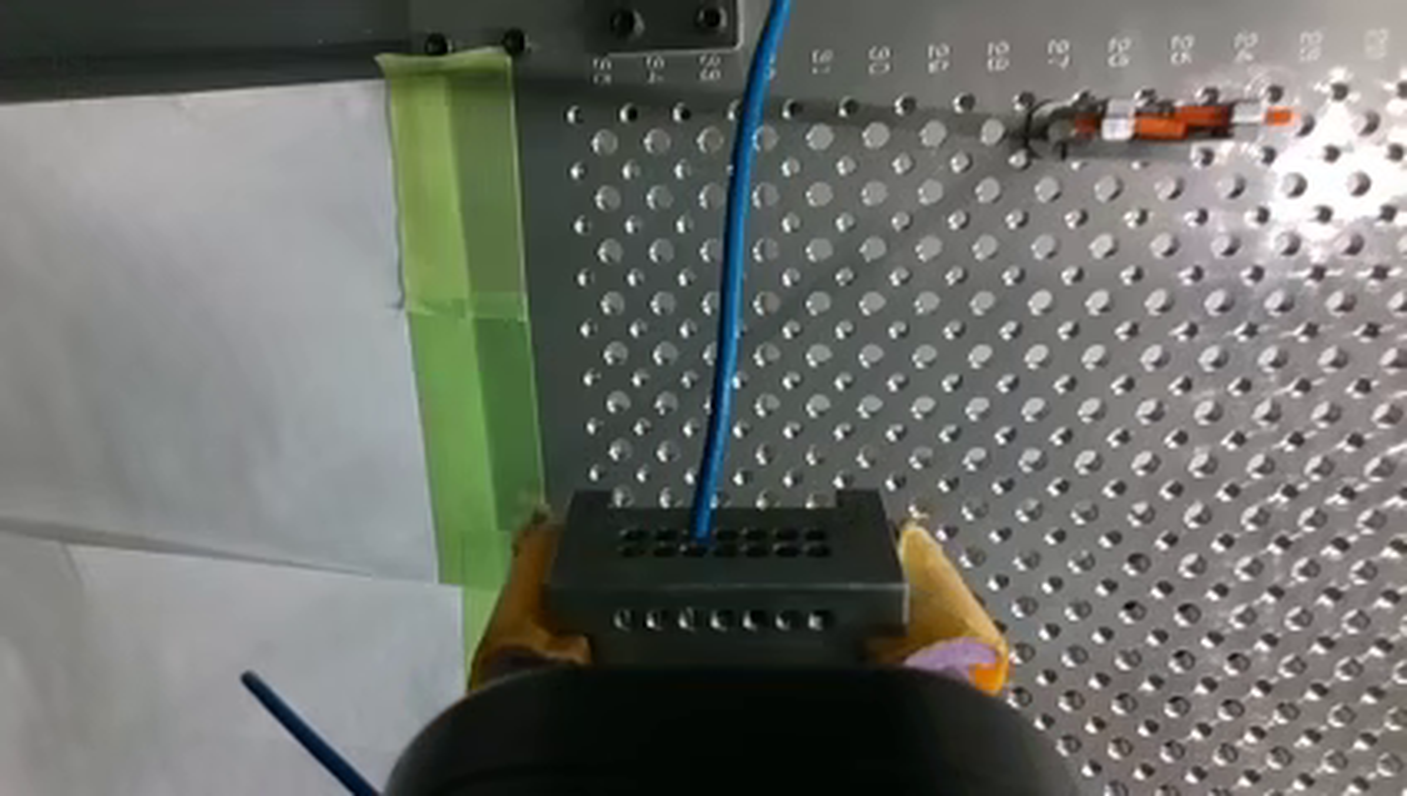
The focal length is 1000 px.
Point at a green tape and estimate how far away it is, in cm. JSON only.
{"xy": [452, 91], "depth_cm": 37.6}
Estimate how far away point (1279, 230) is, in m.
0.345
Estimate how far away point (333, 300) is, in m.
0.407
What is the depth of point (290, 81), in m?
0.389
